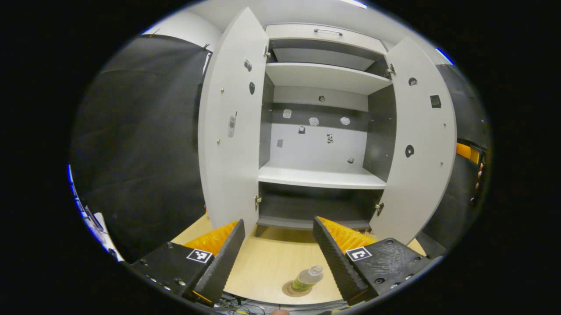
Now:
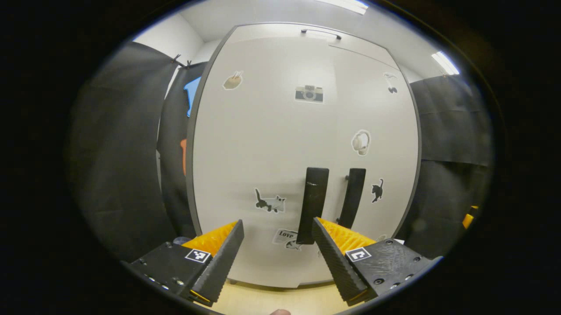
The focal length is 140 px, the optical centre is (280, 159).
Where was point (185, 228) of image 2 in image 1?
hidden
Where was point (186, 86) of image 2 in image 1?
hidden
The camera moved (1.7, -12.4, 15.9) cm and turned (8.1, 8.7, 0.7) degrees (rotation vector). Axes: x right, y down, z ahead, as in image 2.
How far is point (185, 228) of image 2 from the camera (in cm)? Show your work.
Match in image 1: hidden, so can't triangulate
Depth by eye ≈ 68.2 cm
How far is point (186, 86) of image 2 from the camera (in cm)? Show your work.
Match in image 1: hidden, so can't triangulate
Depth by eye ≈ 64.1 cm
